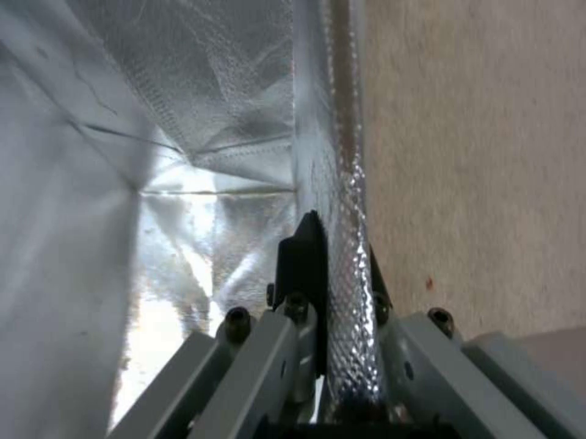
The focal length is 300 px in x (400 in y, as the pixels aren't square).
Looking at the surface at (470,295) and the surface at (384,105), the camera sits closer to the surface at (470,295).
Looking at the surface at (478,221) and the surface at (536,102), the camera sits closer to the surface at (478,221).
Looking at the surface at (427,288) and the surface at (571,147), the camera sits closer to the surface at (427,288).
